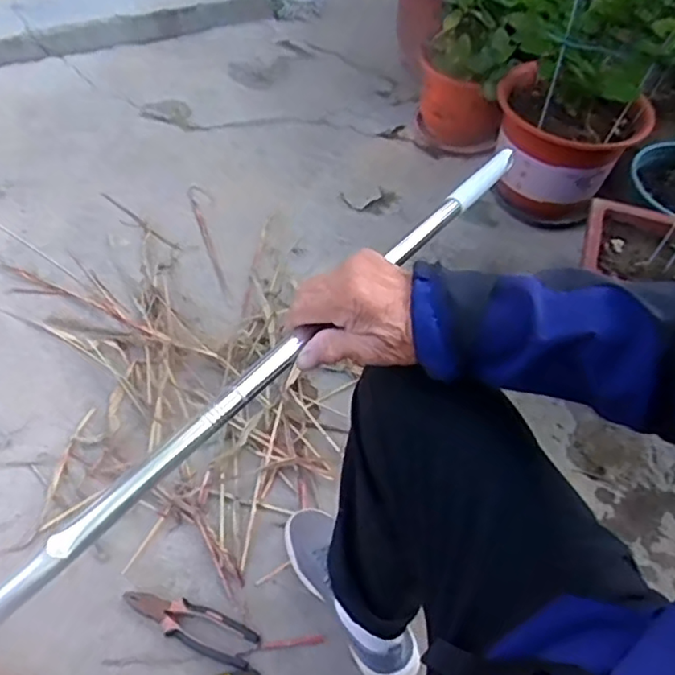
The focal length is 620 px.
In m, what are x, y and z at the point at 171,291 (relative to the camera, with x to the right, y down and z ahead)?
(-0.328, -0.090, 1.229)

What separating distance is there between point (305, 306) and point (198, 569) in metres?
0.58

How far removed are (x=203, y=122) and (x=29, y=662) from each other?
1.37 meters

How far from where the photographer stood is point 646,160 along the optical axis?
4.244ft

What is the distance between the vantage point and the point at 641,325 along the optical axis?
1.409ft

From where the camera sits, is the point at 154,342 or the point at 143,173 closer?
the point at 154,342

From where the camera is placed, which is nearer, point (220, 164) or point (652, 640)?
point (652, 640)

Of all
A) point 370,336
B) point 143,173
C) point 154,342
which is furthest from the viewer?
point 143,173

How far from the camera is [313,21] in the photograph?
2.35 meters

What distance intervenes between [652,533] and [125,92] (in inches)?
65.87

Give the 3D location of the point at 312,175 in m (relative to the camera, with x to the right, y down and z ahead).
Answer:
(-0.063, -0.400, 1.562)

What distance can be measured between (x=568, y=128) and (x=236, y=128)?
0.84 meters

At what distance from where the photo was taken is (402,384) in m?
0.55

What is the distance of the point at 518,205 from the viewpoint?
4.959 feet

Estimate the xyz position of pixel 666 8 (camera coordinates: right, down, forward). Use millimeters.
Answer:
(651, -650, 1278)

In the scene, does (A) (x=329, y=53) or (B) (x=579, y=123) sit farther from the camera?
(A) (x=329, y=53)

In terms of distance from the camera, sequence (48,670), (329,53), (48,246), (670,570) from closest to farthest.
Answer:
1. (48,670)
2. (670,570)
3. (48,246)
4. (329,53)

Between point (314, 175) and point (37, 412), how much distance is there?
2.858 ft

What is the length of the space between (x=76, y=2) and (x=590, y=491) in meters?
1.92

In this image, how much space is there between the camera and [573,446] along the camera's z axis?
3.664ft

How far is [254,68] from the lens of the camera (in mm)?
1947

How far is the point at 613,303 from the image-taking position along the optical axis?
443 mm

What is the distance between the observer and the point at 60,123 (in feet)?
5.30
